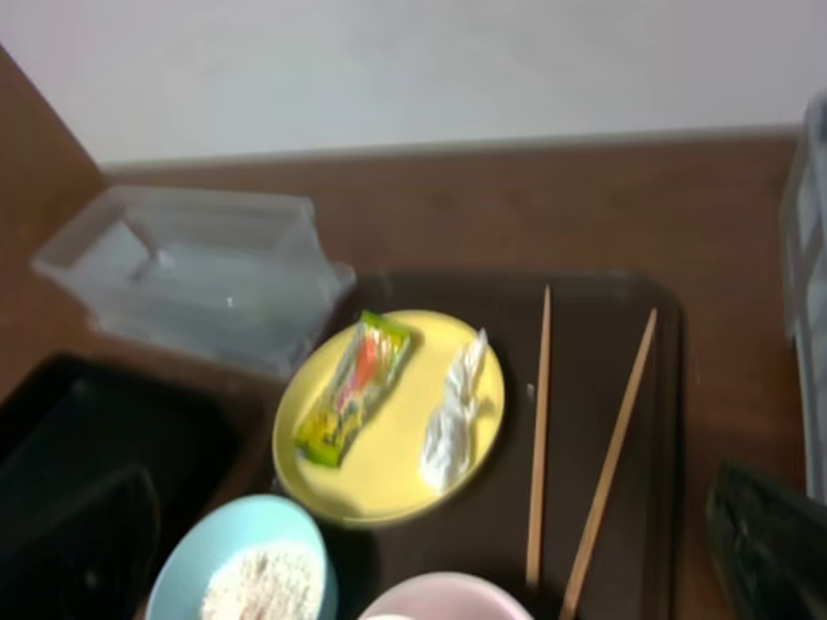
- If the hand sits mid-frame, which side of it, left or right, has less room to spare because of the rice?
(a) right
(b) left
- (b) left
- Shifting the gripper to the camera's right: is that moving closer to the rice?
(a) no
(b) yes
- (a) no
